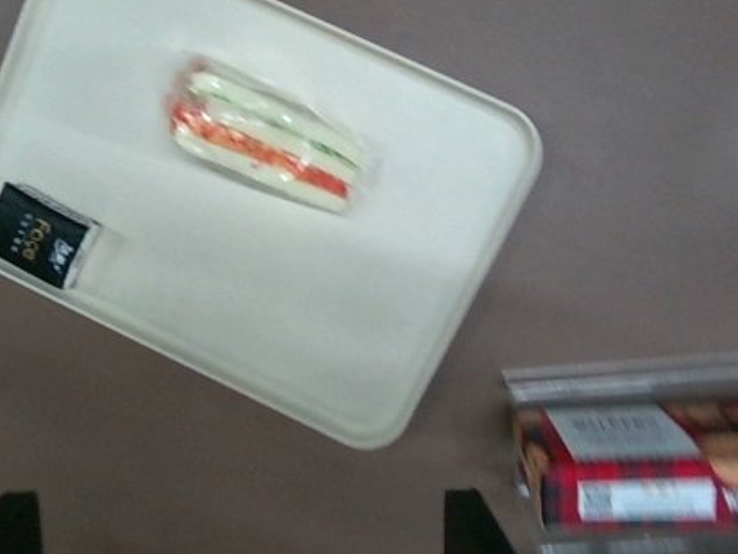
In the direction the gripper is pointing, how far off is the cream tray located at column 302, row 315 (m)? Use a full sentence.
The axial distance from the jaws to the cream tray located at column 302, row 315 is 0.355 m.
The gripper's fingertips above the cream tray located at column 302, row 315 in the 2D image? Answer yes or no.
No.
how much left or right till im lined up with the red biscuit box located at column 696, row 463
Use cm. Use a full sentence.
Centering the tool tip on the red biscuit box located at column 696, row 463 calls for a sideways translation of 23.5 cm right.
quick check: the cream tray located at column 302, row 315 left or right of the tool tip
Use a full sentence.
The side of the gripper that the cream tray located at column 302, row 315 is on is the right.
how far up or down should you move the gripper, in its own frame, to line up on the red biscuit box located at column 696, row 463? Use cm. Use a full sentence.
In the gripper frame, the vertical correction needed to align with the red biscuit box located at column 696, row 463 is 9.0 cm down.
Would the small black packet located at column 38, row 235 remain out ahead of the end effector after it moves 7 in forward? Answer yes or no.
Yes
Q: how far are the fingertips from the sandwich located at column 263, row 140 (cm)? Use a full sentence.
The distance from the fingertips to the sandwich located at column 263, row 140 is 31.0 cm.
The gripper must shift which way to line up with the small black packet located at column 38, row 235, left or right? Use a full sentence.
Relative to the gripper, the small black packet located at column 38, row 235 is on the left.
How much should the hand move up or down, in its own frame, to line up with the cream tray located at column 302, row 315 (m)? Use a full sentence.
The up/down offset of the cream tray located at column 302, row 315 from the tool axis, in the end effector's frame, is 0.033 m down.
